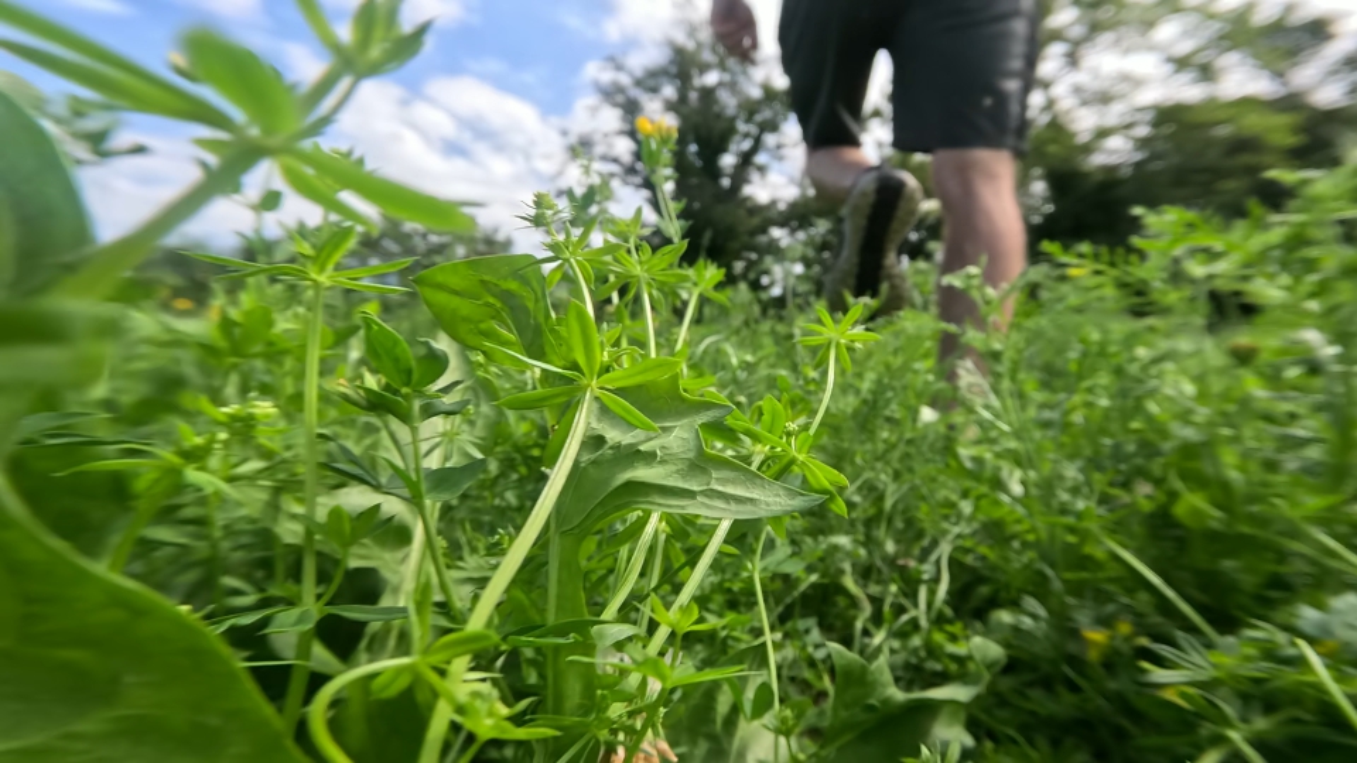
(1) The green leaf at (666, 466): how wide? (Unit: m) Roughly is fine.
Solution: 0.04
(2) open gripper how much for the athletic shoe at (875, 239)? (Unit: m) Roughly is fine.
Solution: 0.10
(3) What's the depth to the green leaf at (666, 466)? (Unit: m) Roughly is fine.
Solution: 0.31
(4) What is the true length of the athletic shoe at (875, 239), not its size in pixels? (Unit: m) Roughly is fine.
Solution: 0.27
